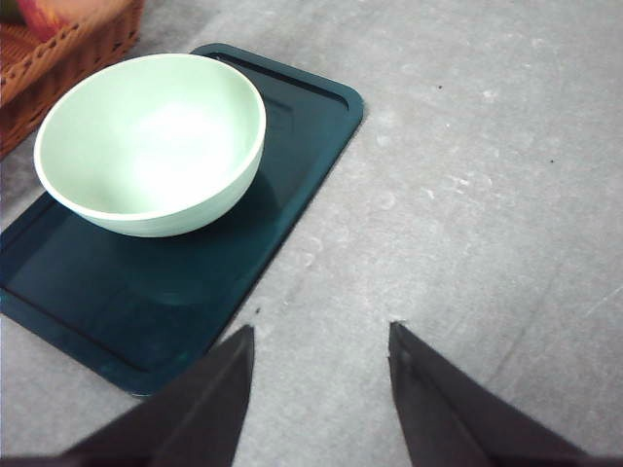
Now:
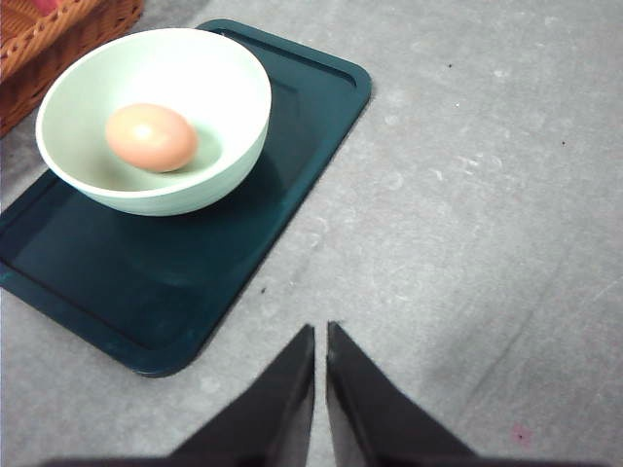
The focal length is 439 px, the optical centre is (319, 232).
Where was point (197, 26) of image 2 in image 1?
[192, 51]
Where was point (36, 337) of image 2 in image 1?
[31, 360]
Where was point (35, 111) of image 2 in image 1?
[33, 134]
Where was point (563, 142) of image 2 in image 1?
[551, 161]
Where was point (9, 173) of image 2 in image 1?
[6, 196]
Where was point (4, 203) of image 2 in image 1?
[1, 226]
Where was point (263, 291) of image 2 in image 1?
[257, 311]
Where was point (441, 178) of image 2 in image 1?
[433, 197]
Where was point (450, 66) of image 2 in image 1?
[440, 88]
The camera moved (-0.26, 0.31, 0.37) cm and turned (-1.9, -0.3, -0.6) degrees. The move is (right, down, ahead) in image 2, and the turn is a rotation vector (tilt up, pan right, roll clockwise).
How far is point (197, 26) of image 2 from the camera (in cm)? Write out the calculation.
Same point in image 1: (192, 51)
Lens distortion: small
Without the rotation = (192, 51) rotated by (1.9, 0.3, 0.6) degrees = (195, 33)
Parallax in y = 33 - 26 = 7 px, too small to triangulate
Depth by eye: about 37.7 cm
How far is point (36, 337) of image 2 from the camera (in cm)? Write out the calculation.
Same point in image 1: (31, 360)
Lens distortion: small
Without the rotation = (31, 360) rotated by (1.9, 0.3, 0.6) degrees = (36, 341)
Parallax in y = 341 - 337 = 4 px, too small to triangulate
Depth by eye: about 25.1 cm
